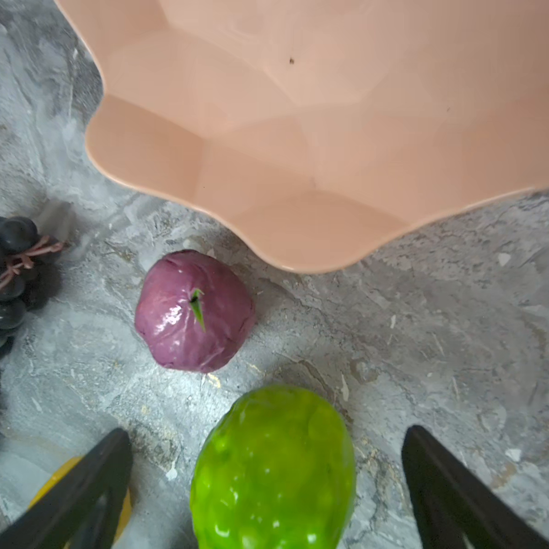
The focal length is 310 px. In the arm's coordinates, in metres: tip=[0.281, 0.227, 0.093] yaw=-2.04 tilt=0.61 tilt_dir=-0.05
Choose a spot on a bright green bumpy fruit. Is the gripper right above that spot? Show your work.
Bright green bumpy fruit: at (275, 470)
Where the gripper would land: (285, 403)
Error right in the picture ≈ 0.000 m
Error up in the picture ≈ -0.017 m
Picture right, in the arm's axes = (cos(yaw), sin(yaw)) = (cos(-2.04), sin(-2.04)) = (-0.452, -0.892)
Picture up, in the arm's axes = (-sin(yaw), cos(yaw)) = (0.892, -0.452)
Move = error right × picture right + error up × picture up = 0.000 × (-0.452, -0.892) + (-0.017) × (0.892, -0.452) = (-0.015, 0.008) m
Goal = tip + move = (0.281, 0.227) + (-0.015, 0.008) = (0.266, 0.235) m
Distance to move = √((-0.015)² + 0.008²) = 0.017 m
Lined up (within 0.02 m)? 0.017 < 0.02, so yes
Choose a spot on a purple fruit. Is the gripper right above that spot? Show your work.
Purple fruit: at (196, 309)
Where the gripper would land: (285, 403)
Error right in the picture ≈ -0.033 m
Error up in the picture ≈ 0.037 m
Picture right, in the arm's axes = (cos(yaw), sin(yaw)) = (cos(-2.04), sin(-2.04)) = (-0.452, -0.892)
Picture up, in the arm's axes = (-sin(yaw), cos(yaw)) = (0.892, -0.452)
Move = error right × picture right + error up × picture up = -0.033 × (-0.452, -0.892) + 0.037 × (0.892, -0.452) = (0.048, 0.013) m
Goal = tip + move = (0.281, 0.227) + (0.048, 0.013) = (0.329, 0.240) m
Distance to move = √(0.048² + 0.013²) = 0.050 m
Lined up (within 0.02 m)? 0.050 ≥ 0.02, so no
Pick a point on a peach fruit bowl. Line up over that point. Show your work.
Peach fruit bowl: at (333, 122)
Where the gripper would land: (285, 403)
Error right in the picture ≈ 0.021 m
Error up in the picture ≈ 0.126 m
Picture right, in the arm's axes = (cos(yaw), sin(yaw)) = (cos(-2.04), sin(-2.04)) = (-0.452, -0.892)
Picture up, in the arm's axes = (-sin(yaw), cos(yaw)) = (0.892, -0.452)
Move = error right × picture right + error up × picture up = 0.021 × (-0.452, -0.892) + 0.126 × (0.892, -0.452) = (0.103, -0.076) m
Goal = tip + move = (0.281, 0.227) + (0.103, -0.076) = (0.384, 0.151) m
Distance to move = √(0.103² + (-0.076)²) = 0.128 m
Lined up already (within 0.02 m)? 0.128 ≥ 0.02, so no
